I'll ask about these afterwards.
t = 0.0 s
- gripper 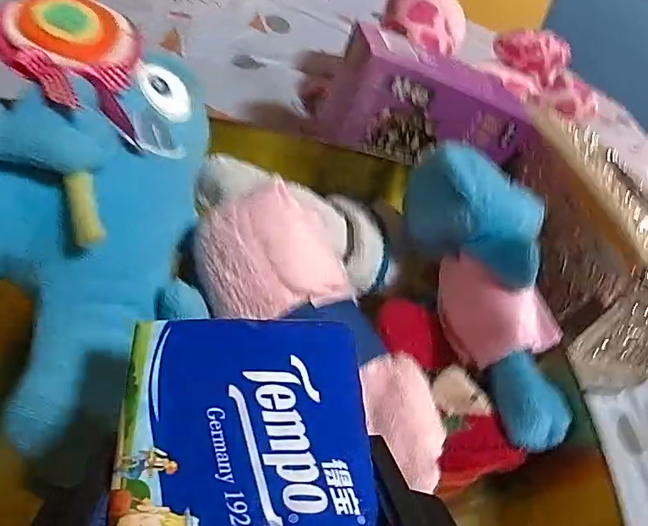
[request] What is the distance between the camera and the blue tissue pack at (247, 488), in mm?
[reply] About 87 mm.
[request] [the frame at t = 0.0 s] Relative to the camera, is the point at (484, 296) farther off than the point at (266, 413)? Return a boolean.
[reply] True
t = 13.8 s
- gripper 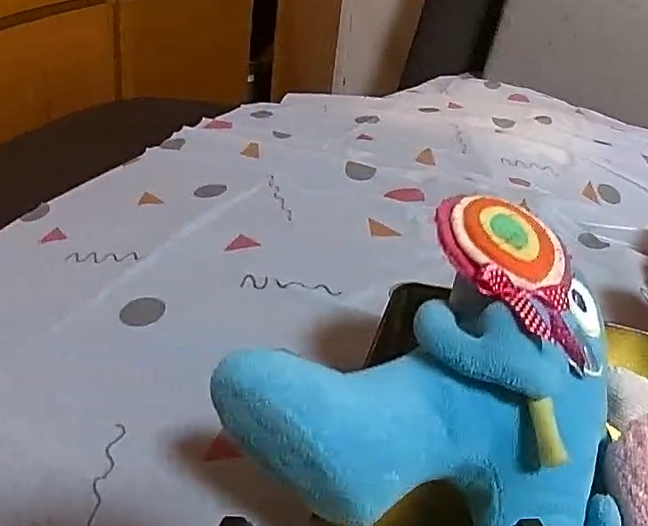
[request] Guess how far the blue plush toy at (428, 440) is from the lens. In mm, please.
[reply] About 167 mm.
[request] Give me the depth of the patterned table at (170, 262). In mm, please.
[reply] About 402 mm.
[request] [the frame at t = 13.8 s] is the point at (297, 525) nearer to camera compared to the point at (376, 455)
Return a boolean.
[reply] False
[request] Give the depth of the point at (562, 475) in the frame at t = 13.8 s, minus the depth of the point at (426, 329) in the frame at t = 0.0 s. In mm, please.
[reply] -75 mm.
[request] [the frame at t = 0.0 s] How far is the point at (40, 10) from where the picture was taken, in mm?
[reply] About 161 mm.
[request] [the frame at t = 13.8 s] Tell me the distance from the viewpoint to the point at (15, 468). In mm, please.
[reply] About 236 mm.
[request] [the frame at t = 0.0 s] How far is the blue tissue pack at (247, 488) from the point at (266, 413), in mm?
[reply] About 17 mm.
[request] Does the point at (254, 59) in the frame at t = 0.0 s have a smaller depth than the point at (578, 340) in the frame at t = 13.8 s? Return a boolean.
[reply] False
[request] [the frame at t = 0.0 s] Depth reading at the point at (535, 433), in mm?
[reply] About 199 mm.
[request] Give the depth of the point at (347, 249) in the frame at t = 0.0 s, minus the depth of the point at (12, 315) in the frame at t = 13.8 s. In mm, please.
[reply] -91 mm.
